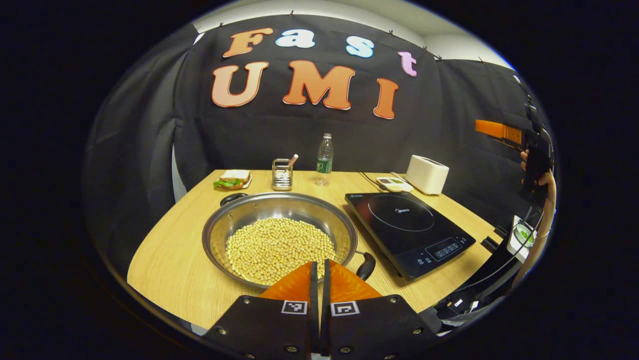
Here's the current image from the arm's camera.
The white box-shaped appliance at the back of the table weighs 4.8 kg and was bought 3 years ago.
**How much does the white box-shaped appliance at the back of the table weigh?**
The white box-shaped appliance weighs 4.8 kg.

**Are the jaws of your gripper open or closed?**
The jaws of your gripper are closed or very nearly closed.

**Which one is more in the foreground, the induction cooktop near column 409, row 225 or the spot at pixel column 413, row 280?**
spot at pixel column 413, row 280

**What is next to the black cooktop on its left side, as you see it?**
A metal pan with two handles is to the left of the black cooktop.

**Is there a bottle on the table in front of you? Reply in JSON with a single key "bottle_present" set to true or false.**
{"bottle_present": true}

